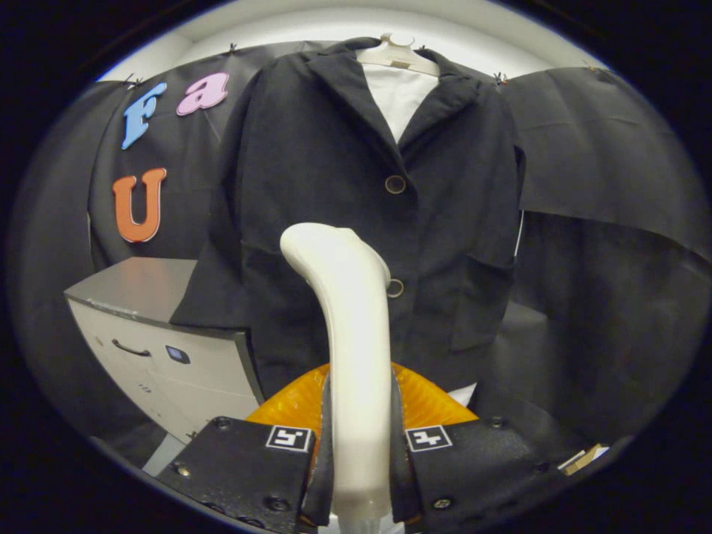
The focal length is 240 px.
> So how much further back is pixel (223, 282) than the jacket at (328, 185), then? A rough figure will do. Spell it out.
six centimetres
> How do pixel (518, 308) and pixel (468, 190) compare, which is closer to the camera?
pixel (468, 190)
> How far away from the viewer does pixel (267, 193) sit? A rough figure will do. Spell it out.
twenty-three centimetres
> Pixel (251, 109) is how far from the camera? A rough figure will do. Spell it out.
twenty-two centimetres
